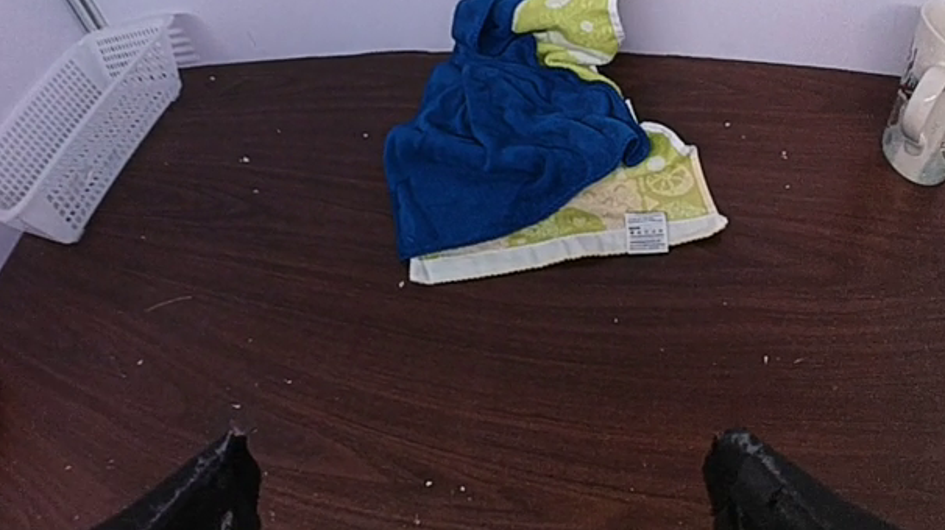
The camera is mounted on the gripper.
(1) Within the frame, could more equal-width items be lined up side by side to the right of the mug at <923, 116> than to its left?
Solution: no
(2) From the camera's view, which side of the mug at <923, 116>, right or left, is nearer to the gripper?
Solution: left
